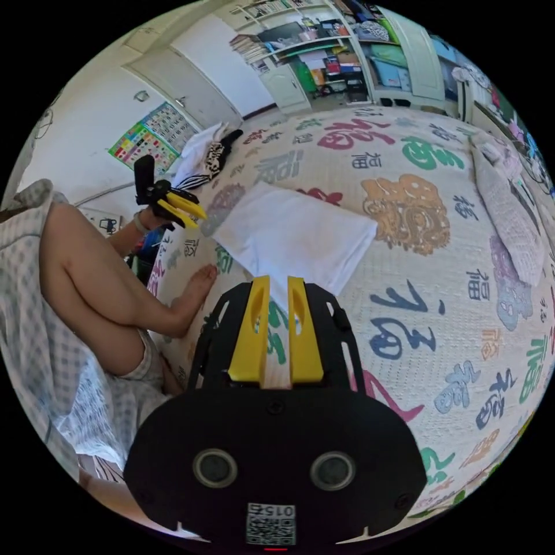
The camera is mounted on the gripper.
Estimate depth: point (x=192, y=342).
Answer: about 36.9 centimetres
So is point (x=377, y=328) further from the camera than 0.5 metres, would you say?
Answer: no
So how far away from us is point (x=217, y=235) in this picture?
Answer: about 41.2 centimetres
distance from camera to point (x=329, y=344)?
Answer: about 6.9 centimetres
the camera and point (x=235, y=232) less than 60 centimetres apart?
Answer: yes
